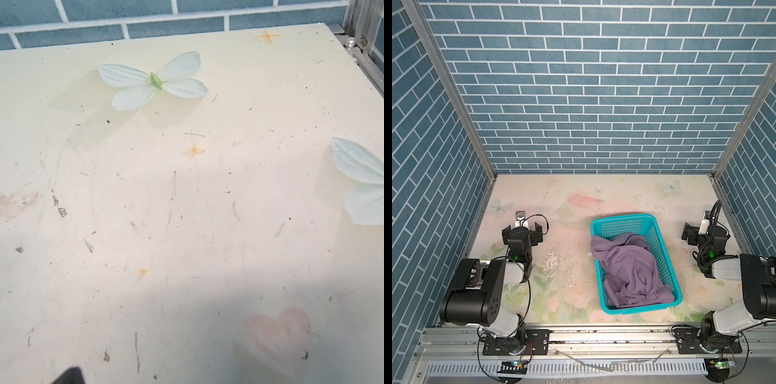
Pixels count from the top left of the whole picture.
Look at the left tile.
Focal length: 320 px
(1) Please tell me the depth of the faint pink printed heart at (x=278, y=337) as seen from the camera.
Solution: Roughly 0.17 m.
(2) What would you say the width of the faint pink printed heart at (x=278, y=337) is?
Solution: Roughly 0.03 m.
